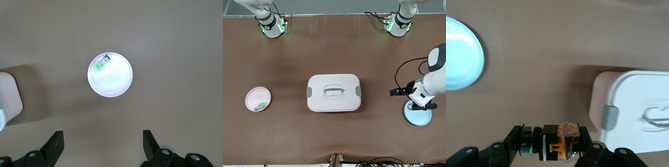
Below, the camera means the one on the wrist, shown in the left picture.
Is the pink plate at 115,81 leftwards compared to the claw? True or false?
false

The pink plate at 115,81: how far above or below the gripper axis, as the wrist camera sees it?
up by 2.3 cm

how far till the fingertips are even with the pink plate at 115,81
around 40.7 cm

